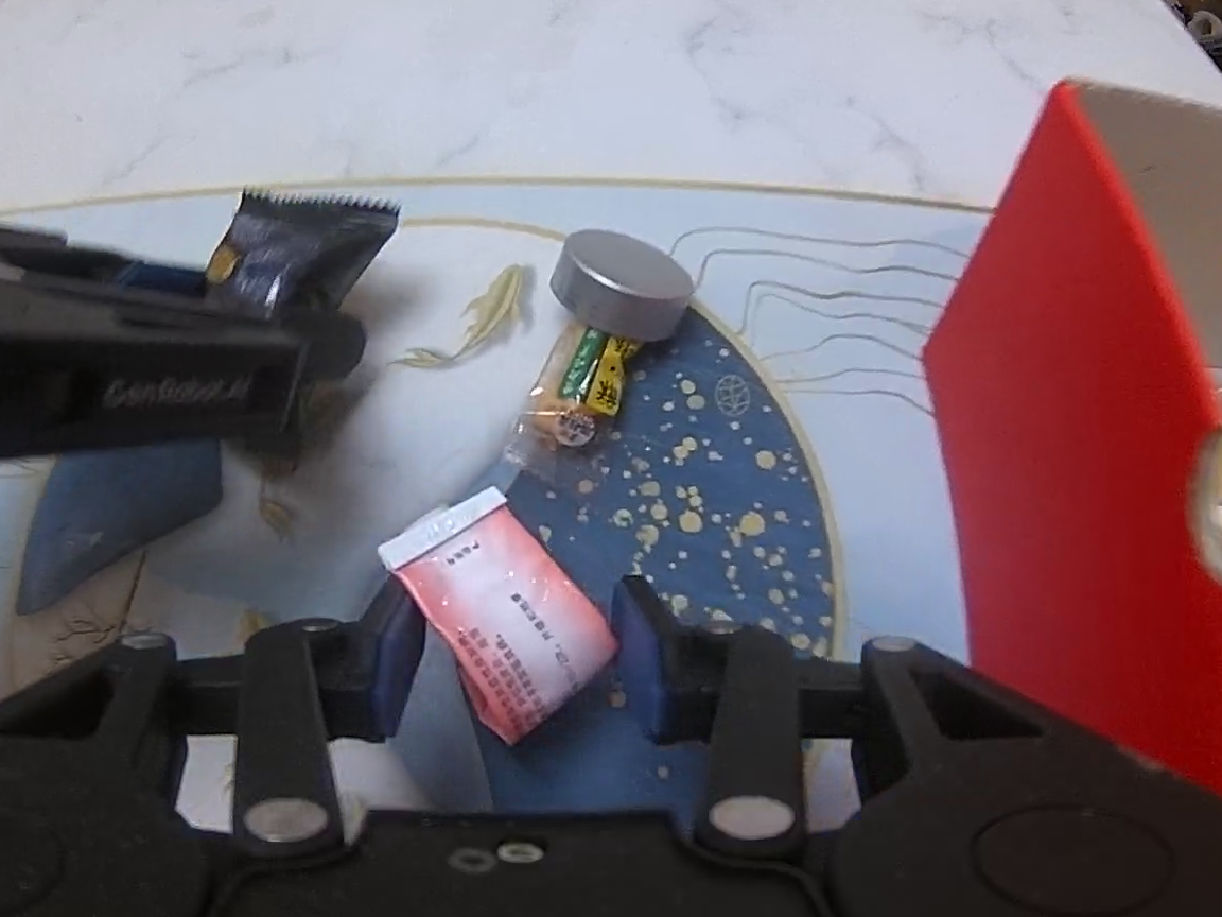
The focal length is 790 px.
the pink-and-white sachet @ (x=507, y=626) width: 0.9 in
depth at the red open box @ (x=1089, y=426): 5.2 in
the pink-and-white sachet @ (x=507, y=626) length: 1.7 in
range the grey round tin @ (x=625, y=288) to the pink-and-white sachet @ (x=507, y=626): 4.5 in
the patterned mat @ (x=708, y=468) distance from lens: 8.6 in
